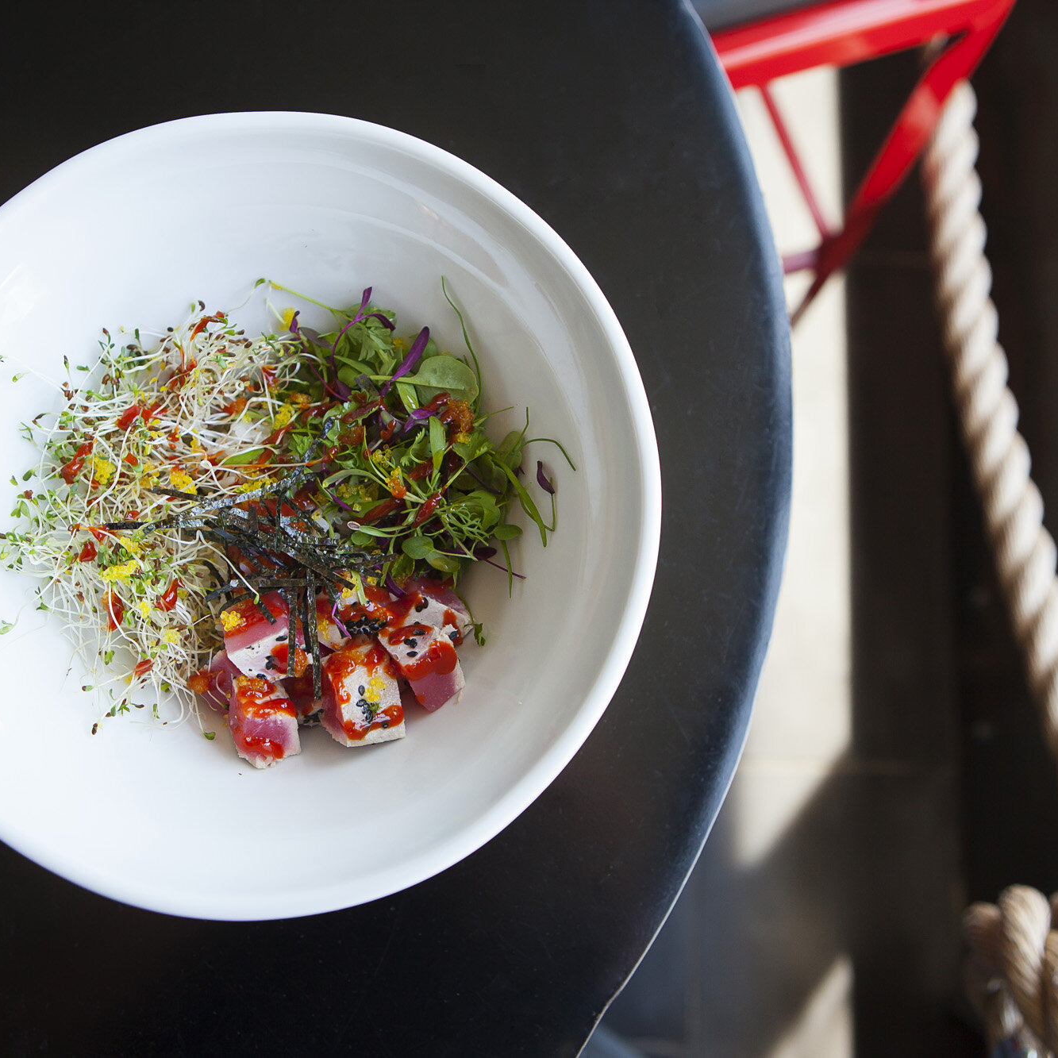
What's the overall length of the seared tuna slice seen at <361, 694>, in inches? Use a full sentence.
Physically, the seared tuna slice seen at <361, 694> is about 1.1 inches in length.
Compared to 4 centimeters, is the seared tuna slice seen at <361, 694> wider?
no
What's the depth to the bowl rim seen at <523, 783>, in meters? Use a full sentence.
The z-distance from the camera to the bowl rim seen at <523, 783> is 0.264 meters.
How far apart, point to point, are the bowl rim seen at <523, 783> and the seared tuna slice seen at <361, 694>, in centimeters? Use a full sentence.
From the bowl rim seen at <523, 783> to the seared tuna slice seen at <361, 694> it is 5.3 centimeters.
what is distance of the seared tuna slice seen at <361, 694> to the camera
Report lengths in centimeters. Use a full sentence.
The camera sees the seared tuna slice seen at <361, 694> at a depth of 29.2 centimeters.
